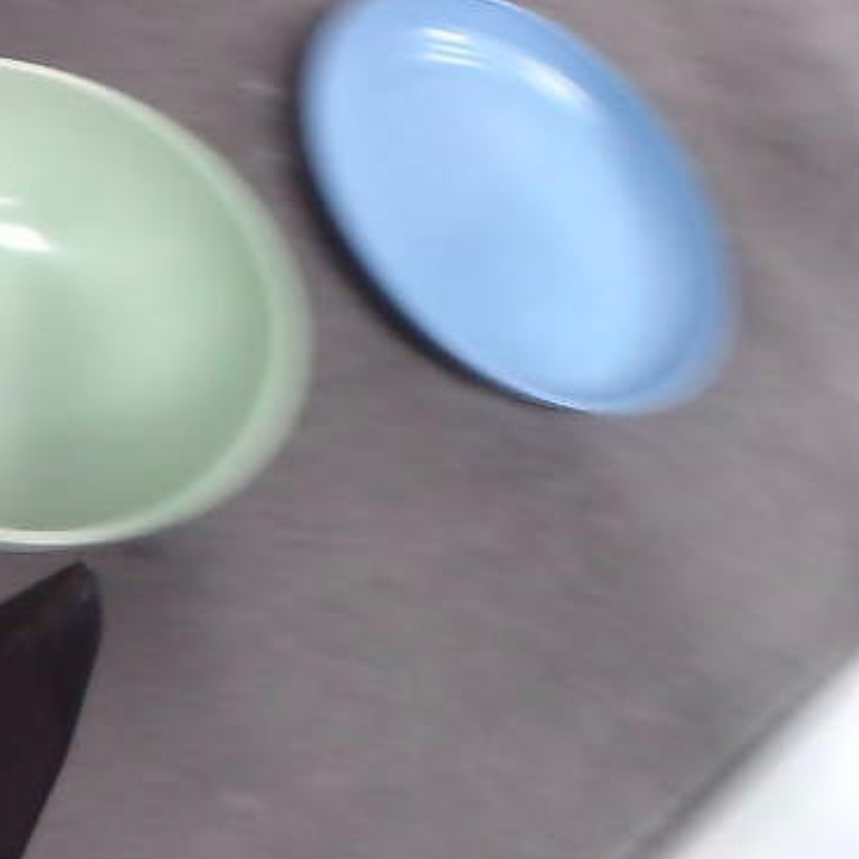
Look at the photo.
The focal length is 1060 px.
<question>Would you say the bowl seen at 1,298 is left or right of the gripper?</question>
<answer>Left</answer>
<question>Quick check: fingertips to the bowl seen at 1,298, along the approach axis, how far in m?</question>
<answer>0.193 metres</answer>
<question>How far in the gripper's pointing direction does the plate seen at 516,193 lie beyond the fingertips in m?</question>
<answer>0.347 metres</answer>
